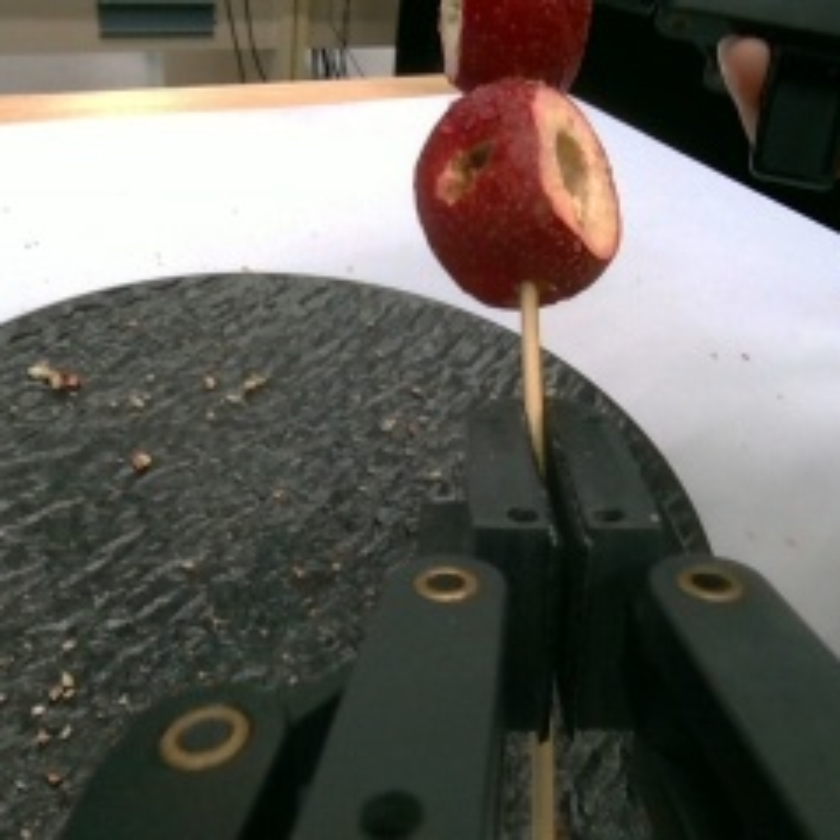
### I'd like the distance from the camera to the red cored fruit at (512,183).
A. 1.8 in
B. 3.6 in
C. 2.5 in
B

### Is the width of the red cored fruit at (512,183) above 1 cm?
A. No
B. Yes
B

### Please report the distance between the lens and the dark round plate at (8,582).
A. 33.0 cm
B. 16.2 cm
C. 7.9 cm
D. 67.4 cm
B

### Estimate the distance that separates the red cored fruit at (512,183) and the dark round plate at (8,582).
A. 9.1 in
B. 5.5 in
B

